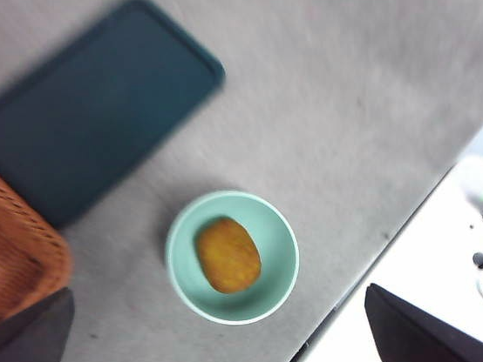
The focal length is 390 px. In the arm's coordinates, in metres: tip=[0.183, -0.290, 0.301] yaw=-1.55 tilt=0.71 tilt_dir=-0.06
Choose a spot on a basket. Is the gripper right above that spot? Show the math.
Basket: at (2, 259)
Going straight down, the gripper lands at: (204, 330)
Error right in the picture ≈ -0.196 m
Error up in the picture ≈ 0.066 m
Picture right, in the arm's axes = (cos(yaw), sin(yaw)) = (cos(-1.55), sin(-1.55)) = (0.021, -1.000)
Picture up, in the arm's axes = (-sin(yaw), cos(yaw)) = (1.000, 0.021)
Move = error right × picture right + error up × picture up = -0.196 × (0.021, -1.000) + 0.066 × (1.000, 0.021) = (0.062, 0.197) m
New position = tip + move = (0.183, -0.290) + (0.062, 0.197) = (0.245, -0.093) m
Length of the move = √(0.062² + 0.197²) = 0.207 m
Lined up (within 0.02 m)? 0.207 ≥ 0.02, so no
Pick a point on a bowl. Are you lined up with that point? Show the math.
Bowl: at (248, 305)
Going straight down, the gripper lands at: (204, 330)
Error right in the picture ≈ 0.040 m
Error up in the picture ≈ 0.021 m
Picture right, in the arm's axes = (cos(yaw), sin(yaw)) = (cos(-1.55), sin(-1.55)) = (0.021, -1.000)
Picture up, in the arm's axes = (-sin(yaw), cos(yaw)) = (1.000, 0.021)
Move = error right × picture right + error up × picture up = 0.040 × (0.021, -1.000) + 0.021 × (1.000, 0.021) = (0.022, -0.040) m
New position = tip + move = (0.183, -0.290) + (0.022, -0.040) = (0.205, -0.330) m
Length of the move = √(0.022² + (-0.040)²) = 0.046 m
Lined up (within 0.02 m)? 0.046 ≥ 0.02, so no
